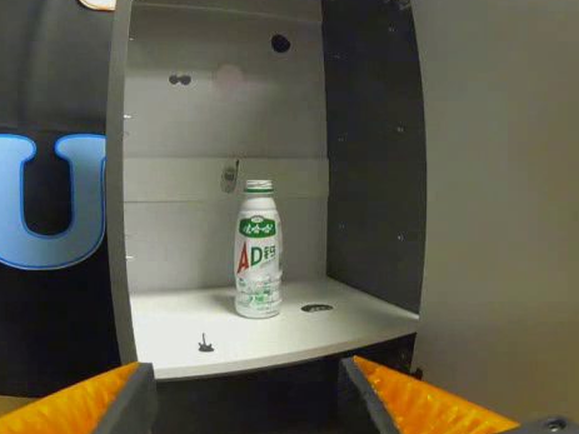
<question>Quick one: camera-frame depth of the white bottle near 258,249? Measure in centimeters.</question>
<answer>approx. 52.2 centimetres</answer>
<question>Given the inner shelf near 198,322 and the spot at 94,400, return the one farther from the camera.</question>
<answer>the inner shelf near 198,322</answer>
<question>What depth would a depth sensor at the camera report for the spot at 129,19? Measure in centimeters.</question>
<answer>approx. 28.8 centimetres</answer>
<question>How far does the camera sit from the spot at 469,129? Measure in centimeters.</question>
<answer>approx. 40.3 centimetres</answer>
